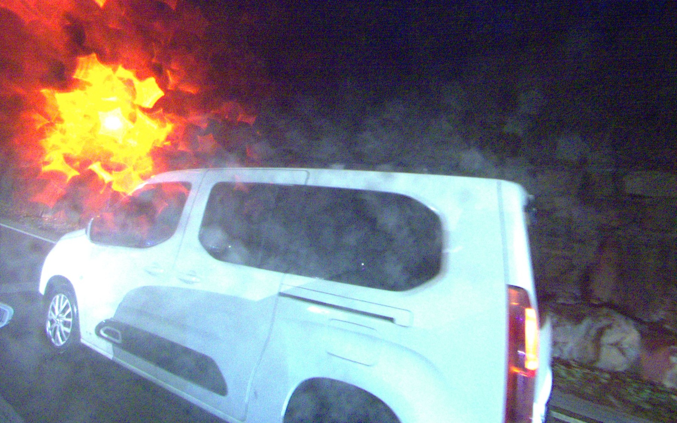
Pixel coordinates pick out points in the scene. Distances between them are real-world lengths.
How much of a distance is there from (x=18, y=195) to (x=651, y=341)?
18392 mm

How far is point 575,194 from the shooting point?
15.2ft

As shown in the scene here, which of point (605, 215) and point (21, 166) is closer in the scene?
point (605, 215)

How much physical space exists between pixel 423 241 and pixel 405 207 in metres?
0.20

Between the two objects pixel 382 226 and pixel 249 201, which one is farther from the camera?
pixel 249 201

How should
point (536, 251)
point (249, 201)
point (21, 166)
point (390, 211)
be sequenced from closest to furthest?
point (536, 251), point (390, 211), point (249, 201), point (21, 166)

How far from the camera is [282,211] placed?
205 cm

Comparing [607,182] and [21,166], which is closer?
[607,182]

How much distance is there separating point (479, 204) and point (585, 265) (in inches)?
157

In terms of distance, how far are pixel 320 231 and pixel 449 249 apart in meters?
0.73

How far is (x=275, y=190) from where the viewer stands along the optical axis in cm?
214

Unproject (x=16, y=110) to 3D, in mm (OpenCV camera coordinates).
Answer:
(-20717, -6816, 22260)

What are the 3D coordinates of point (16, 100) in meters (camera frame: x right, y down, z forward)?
(-20.35, -7.26, 21.90)

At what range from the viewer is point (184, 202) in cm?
257

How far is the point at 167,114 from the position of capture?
1504cm

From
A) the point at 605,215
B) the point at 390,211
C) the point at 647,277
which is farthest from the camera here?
the point at 605,215

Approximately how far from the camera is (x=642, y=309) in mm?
4037

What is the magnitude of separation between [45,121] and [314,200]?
88.4 ft

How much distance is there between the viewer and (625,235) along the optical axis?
4.29 meters

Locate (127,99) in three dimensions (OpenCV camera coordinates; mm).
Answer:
(-5530, -3024, 9037)

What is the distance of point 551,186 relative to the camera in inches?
186

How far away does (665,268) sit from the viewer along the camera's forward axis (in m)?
3.99

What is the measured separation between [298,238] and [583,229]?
421cm
